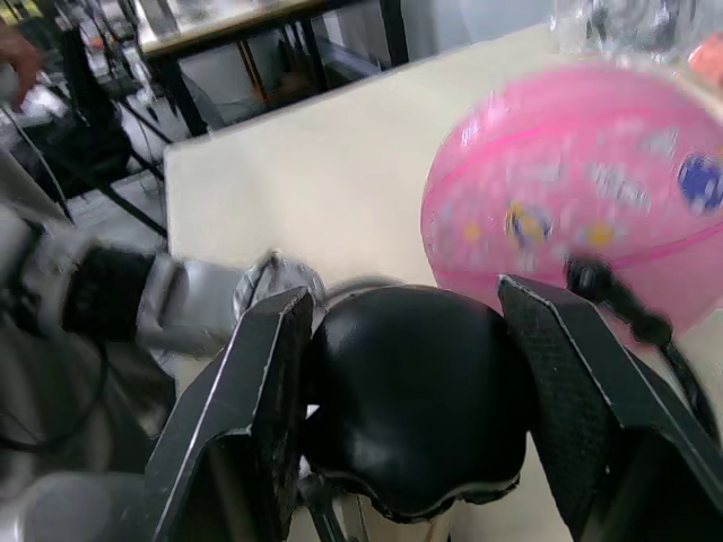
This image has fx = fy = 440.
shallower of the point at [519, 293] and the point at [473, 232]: The point at [519, 293]
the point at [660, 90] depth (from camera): 0.212 meters
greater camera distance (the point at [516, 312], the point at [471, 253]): The point at [471, 253]
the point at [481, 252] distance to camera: 0.235 meters
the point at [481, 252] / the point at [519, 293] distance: 0.154 meters
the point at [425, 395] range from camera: 0.074 meters
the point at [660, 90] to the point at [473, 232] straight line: 0.111 meters
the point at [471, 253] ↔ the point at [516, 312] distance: 0.158 meters
